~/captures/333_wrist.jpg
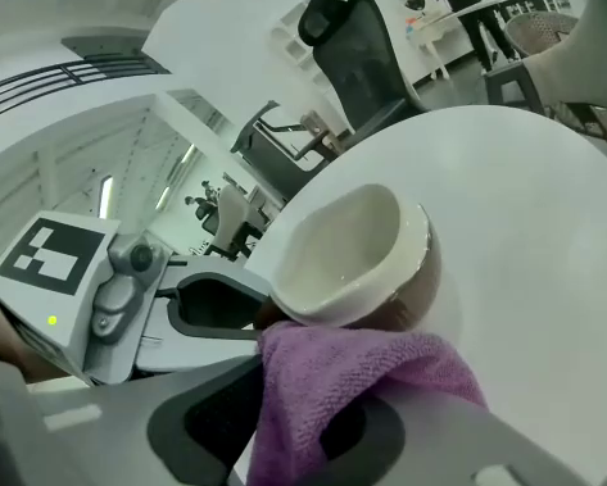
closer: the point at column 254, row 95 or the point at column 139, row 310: point at column 139, row 310
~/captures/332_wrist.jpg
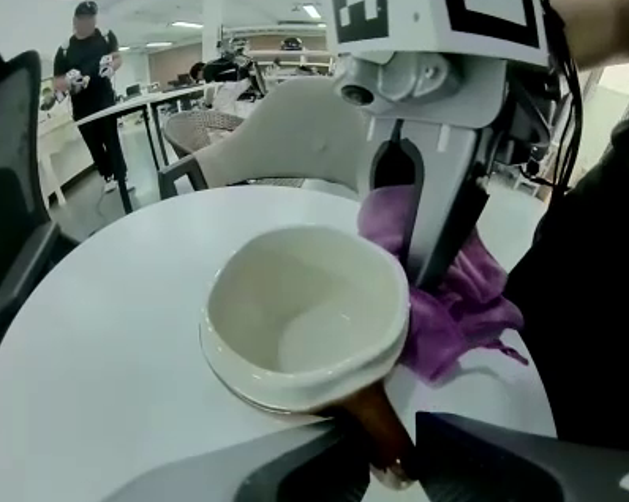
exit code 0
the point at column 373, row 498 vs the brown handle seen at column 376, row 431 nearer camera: brown handle seen at column 376, row 431
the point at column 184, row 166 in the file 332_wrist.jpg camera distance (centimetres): 60.9
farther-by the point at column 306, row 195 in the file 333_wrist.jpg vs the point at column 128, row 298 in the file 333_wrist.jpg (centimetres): 29.9
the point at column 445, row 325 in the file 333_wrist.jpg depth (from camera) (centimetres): 10.4
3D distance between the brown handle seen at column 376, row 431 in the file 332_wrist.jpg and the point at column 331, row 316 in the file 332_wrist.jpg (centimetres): 7.1
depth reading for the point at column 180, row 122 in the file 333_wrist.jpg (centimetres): 236.0
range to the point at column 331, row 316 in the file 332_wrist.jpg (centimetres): 12.6
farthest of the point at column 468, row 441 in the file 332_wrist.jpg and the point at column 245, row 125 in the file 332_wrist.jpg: point at column 245, row 125 in the file 332_wrist.jpg
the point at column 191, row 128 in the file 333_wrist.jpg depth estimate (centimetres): 242.8
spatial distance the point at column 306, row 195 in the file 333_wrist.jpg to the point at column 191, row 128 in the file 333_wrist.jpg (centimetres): 307.1
